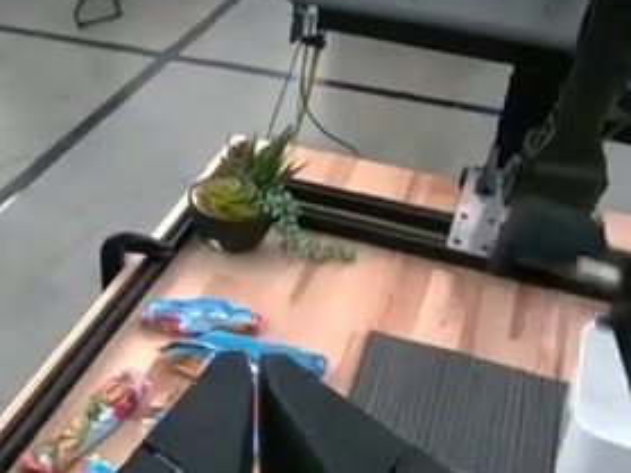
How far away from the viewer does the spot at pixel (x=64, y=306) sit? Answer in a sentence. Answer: From the viewpoint of this photo, the spot at pixel (x=64, y=306) is 192.7cm away.
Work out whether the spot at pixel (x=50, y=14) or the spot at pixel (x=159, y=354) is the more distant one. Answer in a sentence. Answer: Between the spot at pixel (x=50, y=14) and the spot at pixel (x=159, y=354), the one lying at greater depth is the spot at pixel (x=50, y=14).
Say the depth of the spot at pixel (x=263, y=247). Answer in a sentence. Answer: The spot at pixel (x=263, y=247) is at a depth of 84.9cm.
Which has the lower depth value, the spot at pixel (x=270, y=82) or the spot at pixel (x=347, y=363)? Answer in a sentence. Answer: In the depth comparison of the spot at pixel (x=270, y=82) and the spot at pixel (x=347, y=363), the closer one is the spot at pixel (x=347, y=363).
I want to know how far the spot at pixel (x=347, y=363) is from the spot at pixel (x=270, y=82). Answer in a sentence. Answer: Measured point to point, the spot at pixel (x=347, y=363) and the spot at pixel (x=270, y=82) are 251.3cm apart.
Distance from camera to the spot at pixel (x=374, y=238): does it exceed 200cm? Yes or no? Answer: no
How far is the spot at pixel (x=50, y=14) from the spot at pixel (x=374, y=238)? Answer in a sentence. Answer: From the spot at pixel (x=50, y=14) to the spot at pixel (x=374, y=238) it is 326.1cm.
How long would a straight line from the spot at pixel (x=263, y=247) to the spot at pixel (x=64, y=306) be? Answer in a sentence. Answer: A string stretched from the spot at pixel (x=263, y=247) to the spot at pixel (x=64, y=306) would measure 126.0cm.
